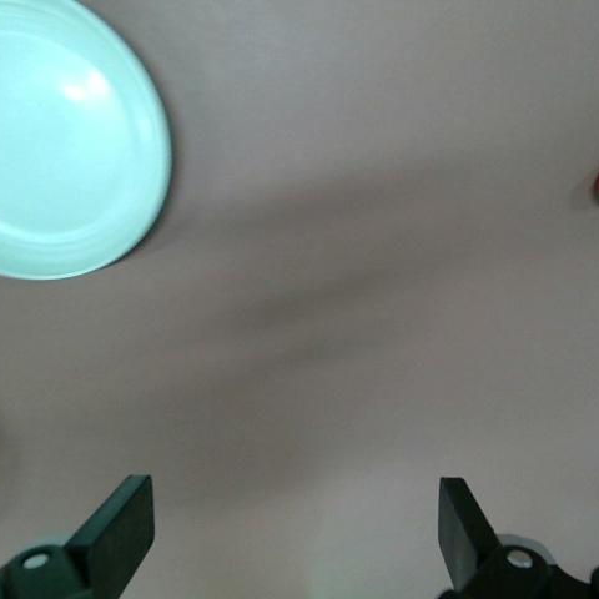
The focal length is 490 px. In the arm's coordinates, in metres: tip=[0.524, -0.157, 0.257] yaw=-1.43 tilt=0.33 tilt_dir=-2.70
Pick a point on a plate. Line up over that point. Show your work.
Plate: at (48, 149)
Spot straight below the gripper: (283, 259)
Error right in the picture ≈ -0.165 m
Error up in the picture ≈ 0.094 m
Picture right, in the arm's axes = (cos(yaw), sin(yaw)) = (cos(-1.43), sin(-1.43)) = (0.140, -0.990)
Picture up, in the arm's axes = (-sin(yaw), cos(yaw)) = (0.990, 0.140)
Move = error right * picture right + error up * picture up = -0.165 * (0.140, -0.990) + 0.094 * (0.990, 0.140) = (0.070, 0.177) m
Goal = tip + move = (0.524, -0.157) + (0.070, 0.177) = (0.594, 0.020) m
Distance to move = sqrt(0.070^2 + 0.177^2) = 0.190 m
Lined up before the move (within 0.02 m)? 0.190 >= 0.02, so no
